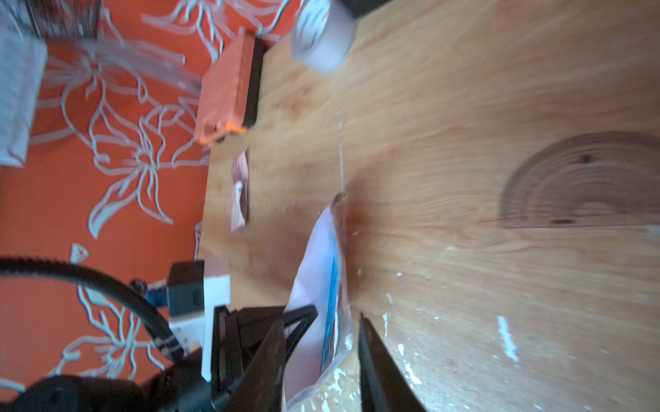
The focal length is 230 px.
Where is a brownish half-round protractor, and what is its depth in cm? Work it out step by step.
Location: (590, 181)
Edge pixels: (578, 136), (581, 226)
Apparent size = √((581 - 578)² + (226 - 136)²) = 90 px
Physical size ≈ 5.7 cm
Depth = focal length × physical size / apparent size = 230 × 5.7 / 90 = 14.6 cm
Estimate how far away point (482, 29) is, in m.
0.21
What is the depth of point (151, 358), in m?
0.65
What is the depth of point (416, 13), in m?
0.26
